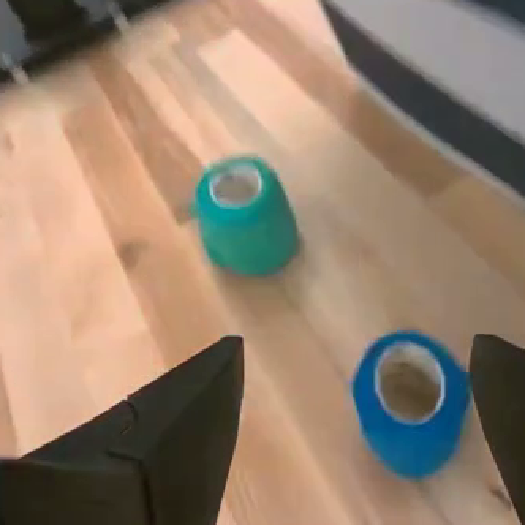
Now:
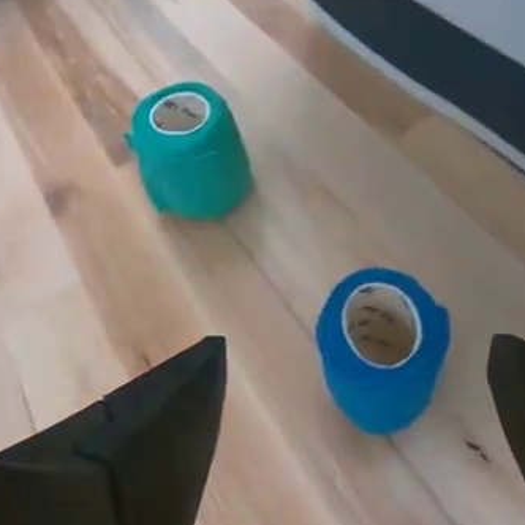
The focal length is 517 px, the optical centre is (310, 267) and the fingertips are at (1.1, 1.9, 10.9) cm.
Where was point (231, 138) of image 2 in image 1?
[280, 207]
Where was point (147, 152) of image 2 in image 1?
[208, 220]
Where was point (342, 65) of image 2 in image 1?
[381, 127]
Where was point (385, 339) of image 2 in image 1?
[414, 395]
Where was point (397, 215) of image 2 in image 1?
[432, 274]
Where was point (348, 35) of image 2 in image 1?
[386, 100]
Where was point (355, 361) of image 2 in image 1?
[386, 413]
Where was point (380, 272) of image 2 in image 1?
[412, 336]
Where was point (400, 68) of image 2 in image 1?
[433, 131]
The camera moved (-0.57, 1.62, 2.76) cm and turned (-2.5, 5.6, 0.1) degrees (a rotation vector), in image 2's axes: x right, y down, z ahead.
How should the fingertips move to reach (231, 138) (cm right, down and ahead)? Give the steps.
Match in image 1: (280, 207)
Lens distortion: small
With the camera's turn undone = (280, 207) rotated by (2.5, -5.6, -0.1) degrees = (228, 183)
Parallax in y = 183 − 138 = 45 px
Pixels from centre = 183 − 267 = -84 px
Depth = (focal length × move down − pixels from centre × move ahead) / parallax = (517 × 1.62 − (-84) × 2.76) / 45 = (837.54 − (-231.84)) / 45 = 1069.38 / 45 = 23.8 cm
Right of the camera = (x − centre x) × depth / focal length = (231 − 310) × 23.8 / 517 = -3.6 cm
Down from the camera = (y − centre y) × depth / focal length = (138 − 267) × 23.8 / 517 = -5.9 cm
From the fingertips = (right, down, depth) − fingertips = (-3.6, -5.9, 23.8) − (1.1, 1.9, 10.9) = (-4.7, -7.8, 12.9) cm
Is that point where the fingertips would close? no
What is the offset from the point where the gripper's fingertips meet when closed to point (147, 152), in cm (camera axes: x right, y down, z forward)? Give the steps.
Match in image 1: (208, 220)
Lens distortion: small
With the camera's turn undone = (208, 220) rotated by (2.5, -5.6, -0.1) degrees = (154, 196)
Parallax in y = 196 − 152 = 44 px
Pixels from centre = 196 − 267 = -71 px
Depth = (focal length × move down − pixels from centre × move ahead) / parallax = (517 × 1.62 − (-71) × 2.76) / 44 = (837.54 − (-195.96)) / 44 = 1033.5 / 44 = 23.5 cm
Right of the camera = (x − centre x) × depth / focal length = (147 − 310) × 23.5 / 517 = -7.4 cm
Down from the camera = (y − centre y) × depth / focal length = (152 − 267) × 23.5 / 517 = -5.2 cm
From the fingertips = (right, down, depth) − fingertips = (-7.4, -5.2, 23.5) − (1.1, 1.9, 10.9) = (-8.5, -7.1, 12.6) cm
Is that point where the fingertips would close? no
